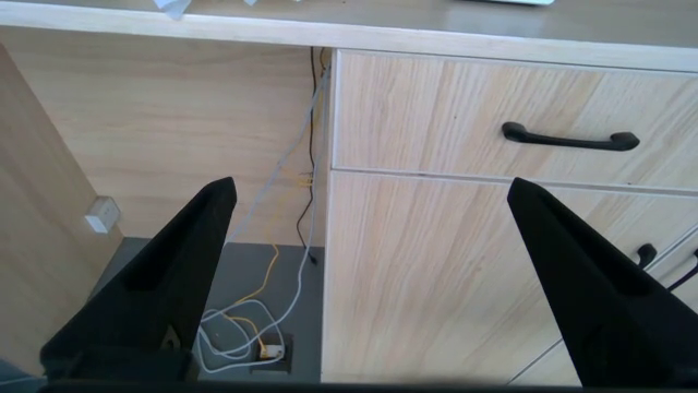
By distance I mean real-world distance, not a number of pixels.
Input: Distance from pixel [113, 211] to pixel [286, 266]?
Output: 22.1 in
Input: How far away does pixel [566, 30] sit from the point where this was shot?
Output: 11.8 in
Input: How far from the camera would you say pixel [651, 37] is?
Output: 11.6 in
